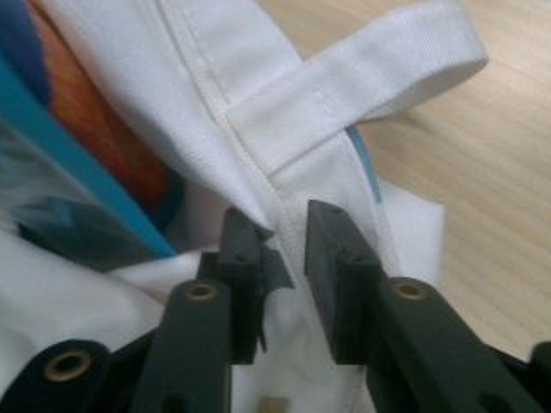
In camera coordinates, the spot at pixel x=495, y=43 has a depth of 22.1 cm.
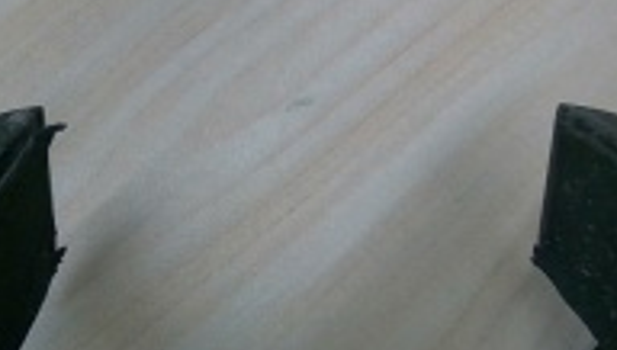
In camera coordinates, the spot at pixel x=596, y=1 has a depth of 13.1 cm.
